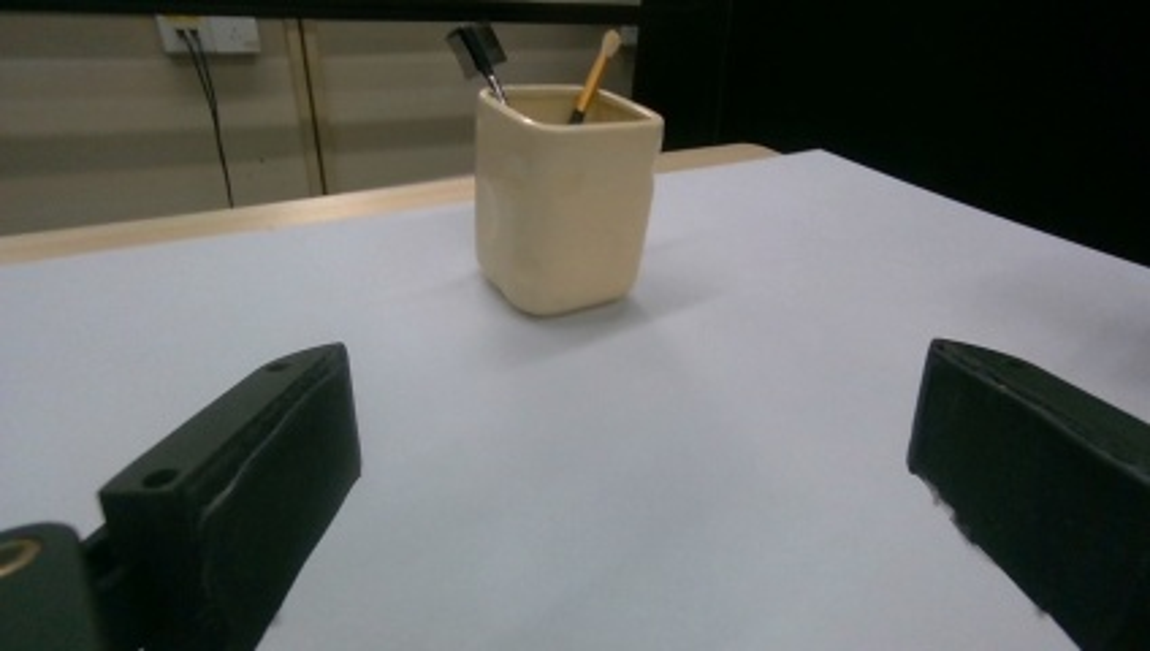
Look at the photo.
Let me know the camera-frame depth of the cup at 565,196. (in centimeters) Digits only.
28.7
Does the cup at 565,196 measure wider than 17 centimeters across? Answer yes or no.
no
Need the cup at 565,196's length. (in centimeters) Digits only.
13.6
